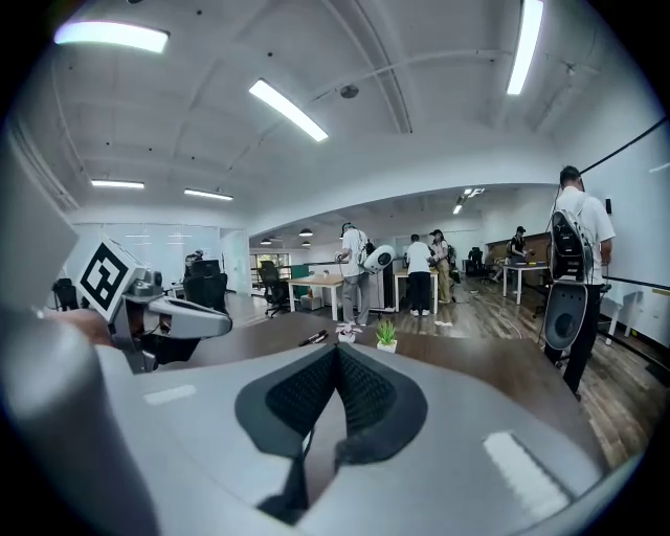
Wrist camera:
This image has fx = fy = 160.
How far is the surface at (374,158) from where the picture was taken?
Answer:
Approximately 2.56 m.
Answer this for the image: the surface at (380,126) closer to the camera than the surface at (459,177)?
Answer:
No.
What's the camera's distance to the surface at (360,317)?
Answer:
Approximately 2.29 m.
